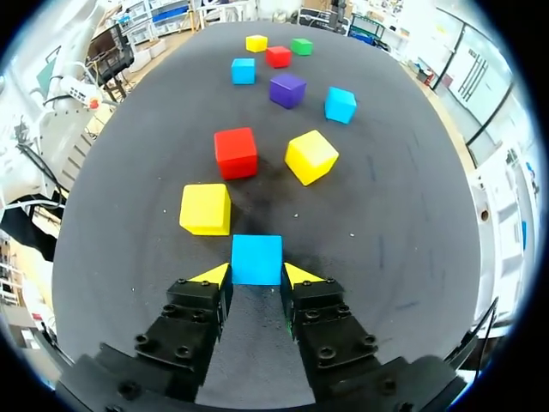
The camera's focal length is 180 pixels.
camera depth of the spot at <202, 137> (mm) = 174
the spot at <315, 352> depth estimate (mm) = 41
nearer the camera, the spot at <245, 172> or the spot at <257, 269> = spot at <257, 269>
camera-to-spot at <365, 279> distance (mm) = 125
